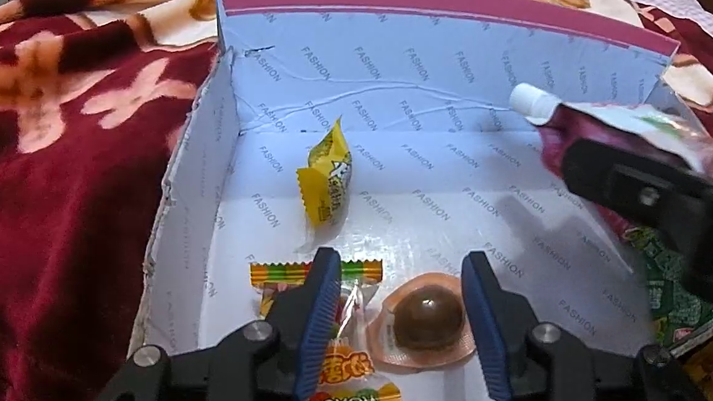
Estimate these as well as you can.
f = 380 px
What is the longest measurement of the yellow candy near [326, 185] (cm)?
Approximately 4.7 cm
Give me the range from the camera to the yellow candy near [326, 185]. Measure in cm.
Approximately 15.4 cm
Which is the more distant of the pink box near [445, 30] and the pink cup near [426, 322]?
The pink box
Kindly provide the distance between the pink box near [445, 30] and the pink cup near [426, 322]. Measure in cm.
Approximately 13.7 cm
